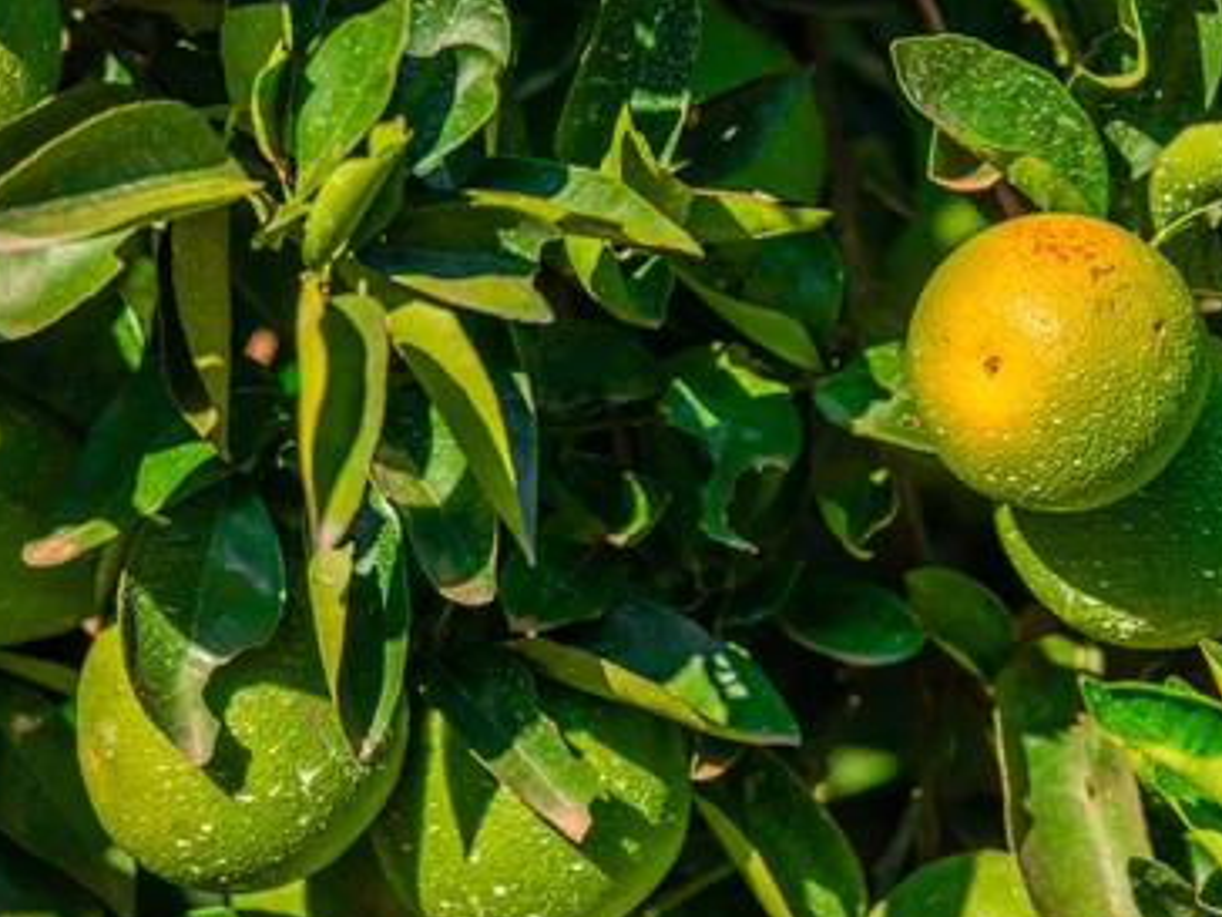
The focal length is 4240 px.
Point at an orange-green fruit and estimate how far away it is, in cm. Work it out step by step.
Pixel: (250, 767)
Edge pixels: (78, 760), (397, 774)
Size in pixels = √((397 − 78)² + (774 − 760)²) = 319 px
Physical size ≈ 7.4 cm
Distance from the camera = focal length × physical size / size in pixels = 4240 × 7.4 / 319 = 98.4 cm
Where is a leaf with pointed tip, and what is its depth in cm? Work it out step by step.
Pixel: (199, 606)
Edge pixels: (166, 737), (233, 482)
Size in pixels = √((233 − 166)² + (737 − 482)²) = 264 px
Physical size ≈ 6.1 cm
Distance from the camera = focal length × physical size / size in pixels = 4240 × 6.1 / 264 = 98.0 cm
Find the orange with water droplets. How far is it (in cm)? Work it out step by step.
Pixel: (1055, 364)
Edge pixels: (921, 297), (1190, 428)
Size in pixels = √((1190 − 921)² + (428 − 297)²) = 299 px
Physical size ≈ 6.8 cm
Distance from the camera = focal length × physical size / size in pixels = 4240 × 6.8 / 299 = 96.4 cm
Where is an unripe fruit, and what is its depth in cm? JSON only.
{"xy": [1183, 529], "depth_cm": 100.7}
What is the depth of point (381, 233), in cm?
93.0
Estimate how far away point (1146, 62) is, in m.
1.03
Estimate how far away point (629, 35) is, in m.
1.02
